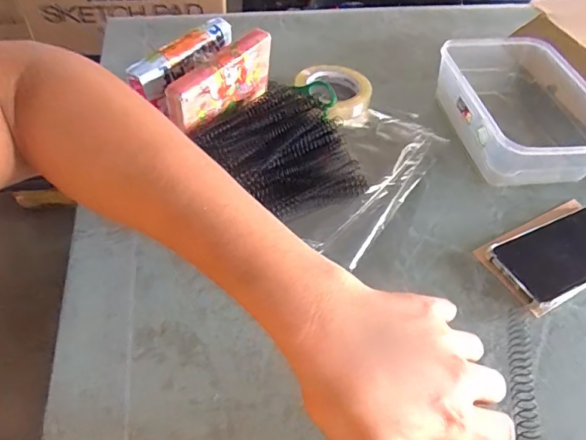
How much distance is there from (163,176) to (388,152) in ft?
1.431

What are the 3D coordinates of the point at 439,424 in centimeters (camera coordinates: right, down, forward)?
(6.5, 9.0, 20.2)

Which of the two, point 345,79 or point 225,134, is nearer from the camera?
point 225,134

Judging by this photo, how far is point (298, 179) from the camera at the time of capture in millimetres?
535

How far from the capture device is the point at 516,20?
2.983 ft

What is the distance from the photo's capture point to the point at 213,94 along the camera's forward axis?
51.7cm

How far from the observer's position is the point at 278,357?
1.350 ft

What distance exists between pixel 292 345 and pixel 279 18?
2.452ft

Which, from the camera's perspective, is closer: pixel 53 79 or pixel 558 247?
pixel 53 79

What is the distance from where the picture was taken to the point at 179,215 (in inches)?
8.56

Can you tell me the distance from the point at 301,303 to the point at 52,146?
0.144m

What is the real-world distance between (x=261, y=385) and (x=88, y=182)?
239 mm

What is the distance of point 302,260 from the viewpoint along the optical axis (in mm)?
210

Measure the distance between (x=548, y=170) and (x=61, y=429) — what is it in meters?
0.578

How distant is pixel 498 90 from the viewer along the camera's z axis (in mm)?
727

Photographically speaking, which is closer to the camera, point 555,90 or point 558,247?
point 558,247

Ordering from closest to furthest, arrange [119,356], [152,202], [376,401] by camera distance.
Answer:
[376,401], [152,202], [119,356]

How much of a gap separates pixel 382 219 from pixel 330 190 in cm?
7.1

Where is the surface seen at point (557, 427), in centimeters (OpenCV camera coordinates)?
(22.5, 17.6, 39.2)

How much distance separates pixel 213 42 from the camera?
56.4 centimetres

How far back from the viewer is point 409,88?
704mm

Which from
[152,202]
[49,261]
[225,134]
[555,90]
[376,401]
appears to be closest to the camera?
[376,401]

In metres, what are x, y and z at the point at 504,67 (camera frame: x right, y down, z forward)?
(0.312, -0.224, 0.703)
